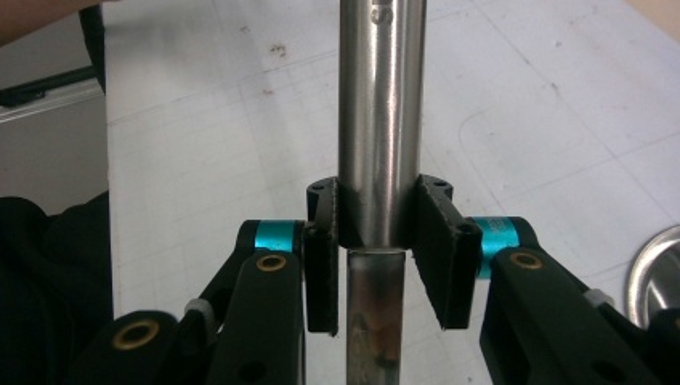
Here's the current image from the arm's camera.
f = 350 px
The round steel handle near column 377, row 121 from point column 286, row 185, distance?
7.4 inches.
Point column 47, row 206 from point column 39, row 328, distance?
40.9 inches.
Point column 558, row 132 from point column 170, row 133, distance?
12.7 inches.
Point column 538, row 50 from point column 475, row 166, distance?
5.7 inches.
